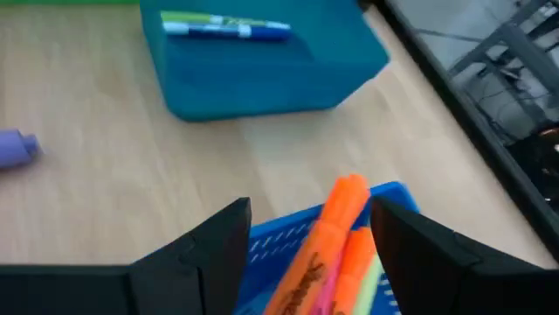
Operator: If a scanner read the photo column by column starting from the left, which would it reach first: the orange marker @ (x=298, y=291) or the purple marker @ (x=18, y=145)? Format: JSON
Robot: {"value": "the purple marker"}
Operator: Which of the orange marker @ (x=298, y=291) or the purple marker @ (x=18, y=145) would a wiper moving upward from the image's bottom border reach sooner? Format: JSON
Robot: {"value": "the orange marker"}
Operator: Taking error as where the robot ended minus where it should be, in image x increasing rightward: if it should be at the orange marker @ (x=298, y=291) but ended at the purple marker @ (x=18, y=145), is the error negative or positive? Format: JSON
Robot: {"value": "negative"}
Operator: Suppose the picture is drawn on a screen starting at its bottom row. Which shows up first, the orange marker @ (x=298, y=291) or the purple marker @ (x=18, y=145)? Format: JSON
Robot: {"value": "the orange marker"}
